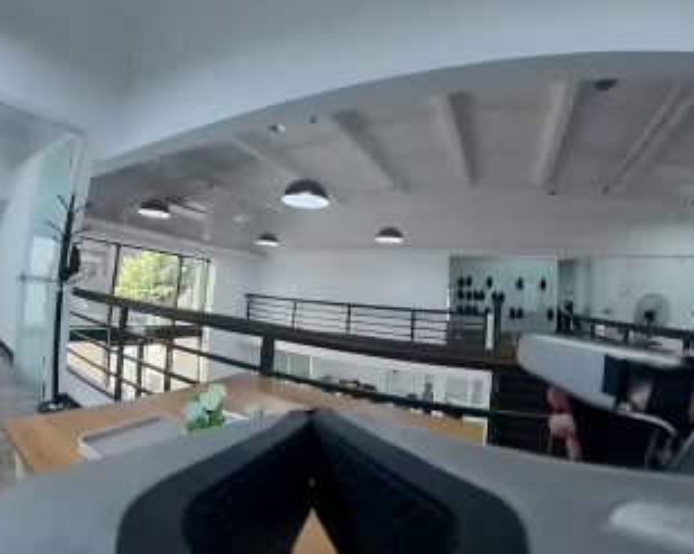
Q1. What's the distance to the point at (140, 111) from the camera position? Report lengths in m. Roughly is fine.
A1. 2.3 m

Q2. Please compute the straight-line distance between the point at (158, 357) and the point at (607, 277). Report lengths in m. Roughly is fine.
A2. 10.2 m

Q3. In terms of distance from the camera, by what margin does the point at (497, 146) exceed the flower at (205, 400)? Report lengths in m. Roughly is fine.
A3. 4.7 m

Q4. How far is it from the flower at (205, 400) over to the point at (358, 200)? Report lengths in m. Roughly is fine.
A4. 7.5 m

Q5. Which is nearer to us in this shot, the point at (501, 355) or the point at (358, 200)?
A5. the point at (501, 355)

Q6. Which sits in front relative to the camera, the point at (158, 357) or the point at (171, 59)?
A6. the point at (171, 59)

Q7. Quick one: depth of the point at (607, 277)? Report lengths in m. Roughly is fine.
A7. 6.6 m

